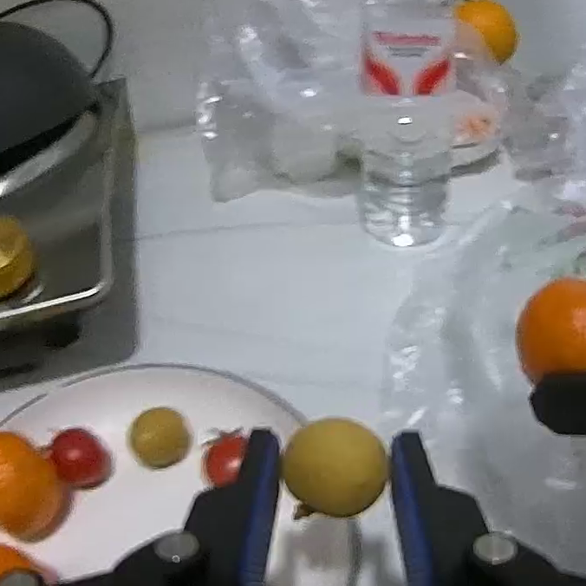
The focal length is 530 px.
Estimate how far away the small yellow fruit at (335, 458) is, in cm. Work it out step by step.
True span ≈ 2.3 cm
Opposite edges: (335, 418), (335, 517)
Apparent span = 517 - 418 = 99 px
Depth = focal length × true span / apparent span = 530 × 2.3 / 99 = 12.3 cm
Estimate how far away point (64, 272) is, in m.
0.241
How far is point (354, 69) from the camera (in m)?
0.344
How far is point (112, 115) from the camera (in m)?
0.410
